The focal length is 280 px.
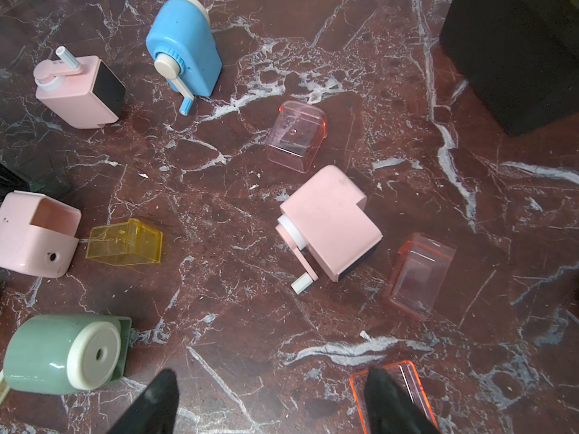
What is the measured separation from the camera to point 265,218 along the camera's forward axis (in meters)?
0.306

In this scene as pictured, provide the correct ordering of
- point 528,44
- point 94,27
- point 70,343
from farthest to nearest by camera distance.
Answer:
point 94,27, point 528,44, point 70,343

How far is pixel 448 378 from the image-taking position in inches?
9.62

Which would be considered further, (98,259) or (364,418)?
(98,259)

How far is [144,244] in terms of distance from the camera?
0.910ft

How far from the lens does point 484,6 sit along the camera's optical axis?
0.873 feet

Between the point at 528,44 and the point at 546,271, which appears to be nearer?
the point at 528,44

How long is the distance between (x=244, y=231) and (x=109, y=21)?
411 millimetres

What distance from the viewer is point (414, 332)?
25.8 centimetres

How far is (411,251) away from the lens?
229 mm

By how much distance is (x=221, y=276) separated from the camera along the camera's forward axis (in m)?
0.292

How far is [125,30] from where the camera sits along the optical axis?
0.427 m

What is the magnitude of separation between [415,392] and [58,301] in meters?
0.377

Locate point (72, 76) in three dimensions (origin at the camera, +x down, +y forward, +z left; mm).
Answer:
(-154, 316, 256)

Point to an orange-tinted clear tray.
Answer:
(413,388)

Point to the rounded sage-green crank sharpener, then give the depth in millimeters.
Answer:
[61,356], 201 millimeters

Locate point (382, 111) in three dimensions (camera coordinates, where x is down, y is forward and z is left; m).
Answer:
(-0.111, 0.330, -0.103)

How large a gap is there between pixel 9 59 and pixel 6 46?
1.43 inches

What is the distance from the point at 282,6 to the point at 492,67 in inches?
10.75
